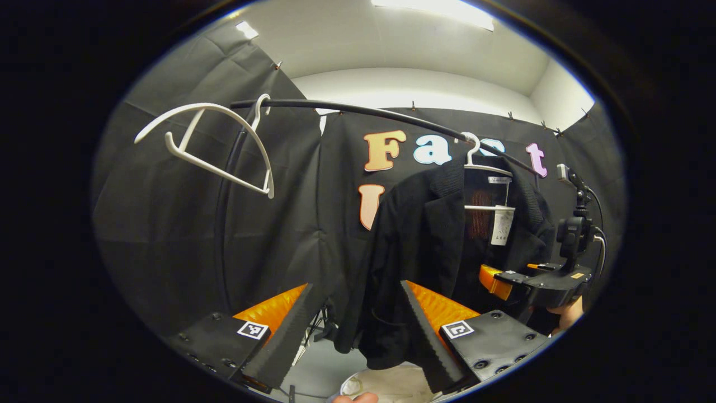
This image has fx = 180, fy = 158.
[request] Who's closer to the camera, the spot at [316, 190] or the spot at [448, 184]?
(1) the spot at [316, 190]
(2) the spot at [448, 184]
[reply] 2
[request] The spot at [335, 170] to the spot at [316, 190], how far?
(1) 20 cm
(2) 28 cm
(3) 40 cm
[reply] 1
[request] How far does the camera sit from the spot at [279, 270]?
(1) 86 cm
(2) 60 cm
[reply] 1
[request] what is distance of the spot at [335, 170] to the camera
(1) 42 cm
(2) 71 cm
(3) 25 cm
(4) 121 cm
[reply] 4
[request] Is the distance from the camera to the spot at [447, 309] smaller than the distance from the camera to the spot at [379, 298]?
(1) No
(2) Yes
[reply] 2
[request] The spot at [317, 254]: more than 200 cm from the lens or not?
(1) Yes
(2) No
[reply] 2
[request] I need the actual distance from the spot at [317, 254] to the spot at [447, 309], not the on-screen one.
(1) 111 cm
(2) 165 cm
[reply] 1
